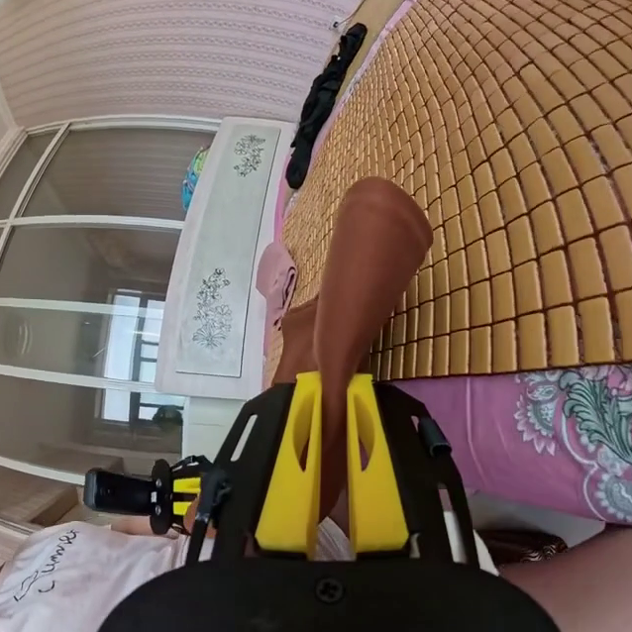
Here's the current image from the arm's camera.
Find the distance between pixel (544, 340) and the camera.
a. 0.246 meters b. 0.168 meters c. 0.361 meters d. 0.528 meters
b. 0.168 meters

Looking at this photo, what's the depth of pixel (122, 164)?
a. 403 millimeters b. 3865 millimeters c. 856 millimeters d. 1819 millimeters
d. 1819 millimeters

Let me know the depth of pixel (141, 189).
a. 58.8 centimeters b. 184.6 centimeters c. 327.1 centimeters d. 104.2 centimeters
b. 184.6 centimeters

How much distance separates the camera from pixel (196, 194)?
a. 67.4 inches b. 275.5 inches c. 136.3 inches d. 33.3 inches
a. 67.4 inches

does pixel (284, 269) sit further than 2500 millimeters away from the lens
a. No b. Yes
a. No

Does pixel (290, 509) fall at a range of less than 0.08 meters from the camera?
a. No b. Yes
b. Yes

